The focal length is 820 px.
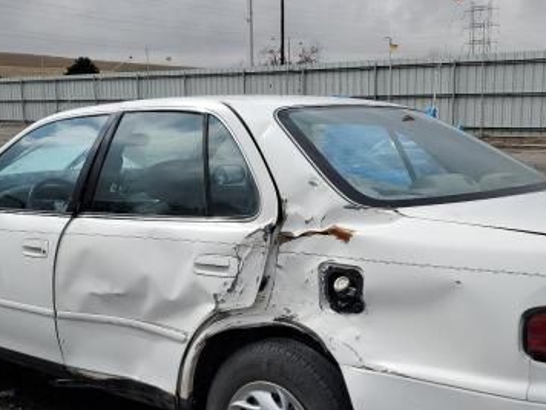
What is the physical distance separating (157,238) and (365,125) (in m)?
1.00

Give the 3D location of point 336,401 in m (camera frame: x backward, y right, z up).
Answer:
(-2.72, 0.21, -0.66)

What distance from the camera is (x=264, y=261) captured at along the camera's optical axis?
9.55 ft

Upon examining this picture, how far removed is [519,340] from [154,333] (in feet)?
4.97

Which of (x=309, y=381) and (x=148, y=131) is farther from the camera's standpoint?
(x=148, y=131)

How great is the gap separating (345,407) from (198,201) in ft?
3.34

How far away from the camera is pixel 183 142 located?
3421 millimetres

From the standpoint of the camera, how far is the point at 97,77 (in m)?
36.6

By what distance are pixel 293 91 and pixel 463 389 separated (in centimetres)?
2718

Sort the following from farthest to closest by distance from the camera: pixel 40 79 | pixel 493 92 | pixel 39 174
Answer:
pixel 40 79 > pixel 493 92 > pixel 39 174

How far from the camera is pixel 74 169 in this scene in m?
3.78

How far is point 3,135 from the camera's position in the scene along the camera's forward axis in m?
33.0

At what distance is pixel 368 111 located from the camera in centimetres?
372

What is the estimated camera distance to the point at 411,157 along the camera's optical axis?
3.34 metres

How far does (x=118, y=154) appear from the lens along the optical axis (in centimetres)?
365

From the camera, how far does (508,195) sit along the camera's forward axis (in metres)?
3.13

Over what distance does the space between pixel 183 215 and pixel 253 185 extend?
36 centimetres

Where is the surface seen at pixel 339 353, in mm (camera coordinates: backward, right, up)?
(-2672, 221, -492)

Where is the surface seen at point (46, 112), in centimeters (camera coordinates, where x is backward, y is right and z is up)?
(-3822, -1039, 419)

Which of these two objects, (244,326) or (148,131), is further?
(148,131)

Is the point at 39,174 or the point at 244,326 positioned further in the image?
the point at 39,174

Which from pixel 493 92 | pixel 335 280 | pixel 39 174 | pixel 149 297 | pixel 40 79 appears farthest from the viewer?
pixel 40 79

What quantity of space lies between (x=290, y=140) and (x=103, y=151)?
1.02 metres
